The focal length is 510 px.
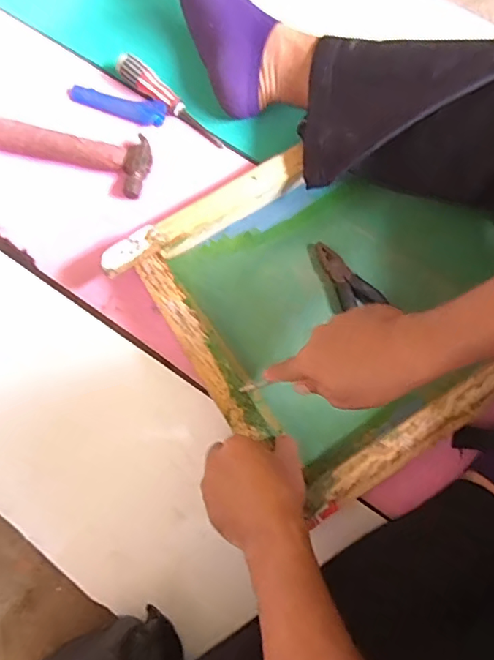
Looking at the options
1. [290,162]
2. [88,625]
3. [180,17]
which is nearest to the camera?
[88,625]

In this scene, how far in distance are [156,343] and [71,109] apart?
33.7 centimetres

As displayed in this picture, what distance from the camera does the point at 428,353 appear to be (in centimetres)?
39.2

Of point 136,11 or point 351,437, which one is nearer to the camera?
point 351,437

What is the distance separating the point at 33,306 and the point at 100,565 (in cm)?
29.9

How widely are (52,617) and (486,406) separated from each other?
49.9cm

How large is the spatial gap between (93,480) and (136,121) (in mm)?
444

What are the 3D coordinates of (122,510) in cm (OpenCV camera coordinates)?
(-13.0, 18.9, 53.4)

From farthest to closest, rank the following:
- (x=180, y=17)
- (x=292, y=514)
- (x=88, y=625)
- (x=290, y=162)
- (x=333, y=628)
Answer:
(x=180, y=17) → (x=290, y=162) → (x=88, y=625) → (x=292, y=514) → (x=333, y=628)

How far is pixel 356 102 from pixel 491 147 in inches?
6.28

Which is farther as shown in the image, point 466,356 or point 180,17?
point 180,17

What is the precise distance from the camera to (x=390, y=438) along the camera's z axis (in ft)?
1.736

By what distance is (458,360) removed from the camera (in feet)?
1.262

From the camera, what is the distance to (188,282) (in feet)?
1.996

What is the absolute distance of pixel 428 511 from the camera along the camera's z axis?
50.3cm

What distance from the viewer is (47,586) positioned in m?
0.534

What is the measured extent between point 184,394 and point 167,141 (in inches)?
12.95

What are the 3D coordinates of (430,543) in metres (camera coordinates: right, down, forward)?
(0.176, 0.204, 0.489)

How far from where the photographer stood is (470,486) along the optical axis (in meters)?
0.506

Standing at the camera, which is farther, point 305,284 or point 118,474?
point 305,284

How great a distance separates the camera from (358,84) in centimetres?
58.1

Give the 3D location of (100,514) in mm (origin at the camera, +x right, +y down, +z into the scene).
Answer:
(-153, 191, 531)

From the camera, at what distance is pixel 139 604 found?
0.502 m
